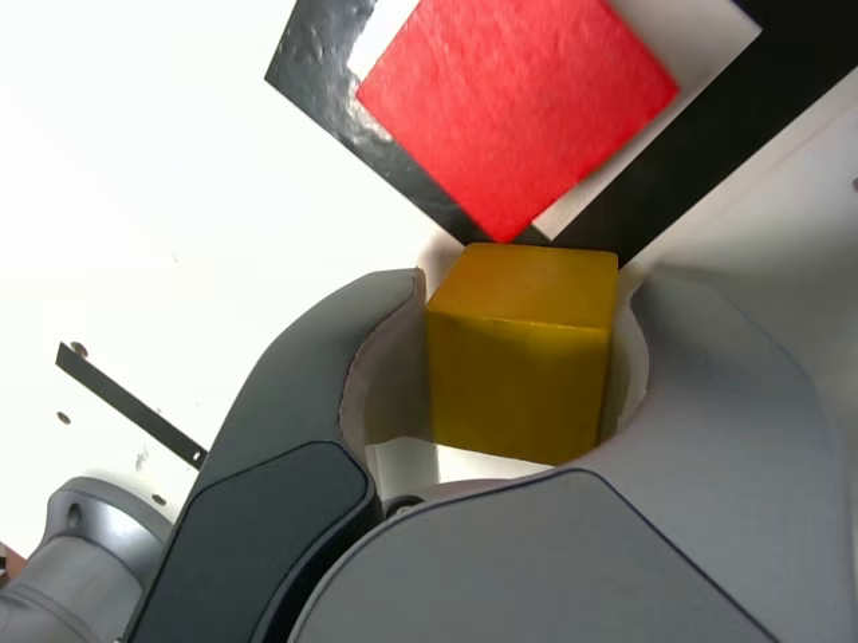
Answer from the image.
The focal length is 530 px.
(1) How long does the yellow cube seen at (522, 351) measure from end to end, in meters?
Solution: It measures roughly 0.054m.
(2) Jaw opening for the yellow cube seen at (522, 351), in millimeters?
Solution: I'd say 37mm.
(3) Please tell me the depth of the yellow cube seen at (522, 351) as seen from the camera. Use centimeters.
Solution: 10.8cm from the camera.
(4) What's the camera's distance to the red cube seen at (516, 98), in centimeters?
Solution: 8.7cm or so.
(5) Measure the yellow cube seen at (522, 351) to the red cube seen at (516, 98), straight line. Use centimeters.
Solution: Looks like 4.8cm.
